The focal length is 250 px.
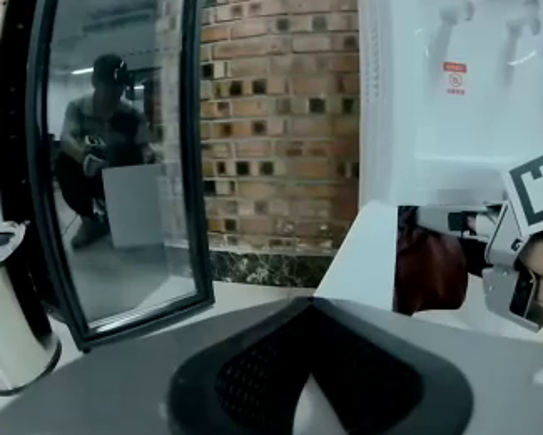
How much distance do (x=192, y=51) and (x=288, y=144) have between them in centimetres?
35.8

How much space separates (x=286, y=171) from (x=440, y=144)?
1.611 ft

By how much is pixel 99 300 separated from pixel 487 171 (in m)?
0.802

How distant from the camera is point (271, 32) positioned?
0.607 metres

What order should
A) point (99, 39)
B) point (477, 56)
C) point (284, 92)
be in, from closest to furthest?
point (477, 56) → point (99, 39) → point (284, 92)

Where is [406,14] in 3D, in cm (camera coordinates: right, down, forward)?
(15.6, -23.7, 21.0)

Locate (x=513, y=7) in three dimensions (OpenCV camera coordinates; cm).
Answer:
(34.3, -28.8, 18.0)

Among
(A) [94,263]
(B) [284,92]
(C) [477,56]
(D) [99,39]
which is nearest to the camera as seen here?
(C) [477,56]

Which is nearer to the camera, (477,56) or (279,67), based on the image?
(477,56)

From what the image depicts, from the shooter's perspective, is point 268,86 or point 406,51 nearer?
point 406,51

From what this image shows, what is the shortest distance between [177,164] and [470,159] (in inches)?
24.06

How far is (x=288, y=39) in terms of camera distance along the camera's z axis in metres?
0.603

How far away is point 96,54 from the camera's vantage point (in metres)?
0.426

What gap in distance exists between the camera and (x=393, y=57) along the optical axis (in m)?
0.232

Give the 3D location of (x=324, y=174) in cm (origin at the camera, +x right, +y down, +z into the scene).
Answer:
(15.3, -12.1, 70.3)

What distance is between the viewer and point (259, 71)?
2.141ft

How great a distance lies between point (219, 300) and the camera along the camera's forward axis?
0.783 m

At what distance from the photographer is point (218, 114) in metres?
0.725

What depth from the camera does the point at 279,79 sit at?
64.7cm

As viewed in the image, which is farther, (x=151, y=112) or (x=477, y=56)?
(x=151, y=112)

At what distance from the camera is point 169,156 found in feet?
1.966

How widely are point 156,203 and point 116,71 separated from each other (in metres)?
0.324

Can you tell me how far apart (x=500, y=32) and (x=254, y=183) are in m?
0.686
